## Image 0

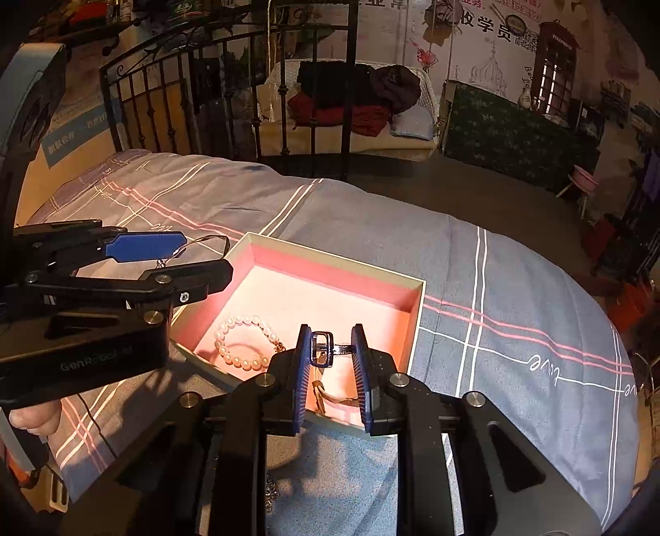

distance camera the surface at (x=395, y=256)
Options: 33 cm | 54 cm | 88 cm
33 cm
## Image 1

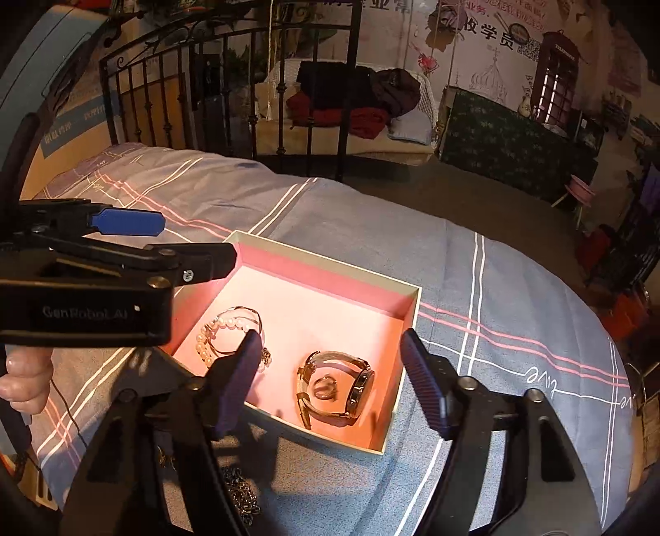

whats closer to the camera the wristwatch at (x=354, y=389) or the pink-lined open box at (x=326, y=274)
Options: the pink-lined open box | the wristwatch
the wristwatch
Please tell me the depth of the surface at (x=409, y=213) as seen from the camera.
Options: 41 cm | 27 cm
41 cm
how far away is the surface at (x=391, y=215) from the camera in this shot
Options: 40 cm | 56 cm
40 cm
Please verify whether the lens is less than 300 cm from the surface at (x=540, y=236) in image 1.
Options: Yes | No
Yes
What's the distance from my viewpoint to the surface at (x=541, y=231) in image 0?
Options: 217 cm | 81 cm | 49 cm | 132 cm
132 cm
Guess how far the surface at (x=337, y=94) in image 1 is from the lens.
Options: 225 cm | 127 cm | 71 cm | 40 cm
127 cm
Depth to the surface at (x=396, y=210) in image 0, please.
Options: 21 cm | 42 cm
42 cm
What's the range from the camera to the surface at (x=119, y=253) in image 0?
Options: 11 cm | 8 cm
11 cm
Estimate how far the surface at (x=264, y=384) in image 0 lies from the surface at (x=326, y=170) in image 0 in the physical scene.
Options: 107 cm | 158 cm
158 cm
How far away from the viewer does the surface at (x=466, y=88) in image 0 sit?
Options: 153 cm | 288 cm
153 cm
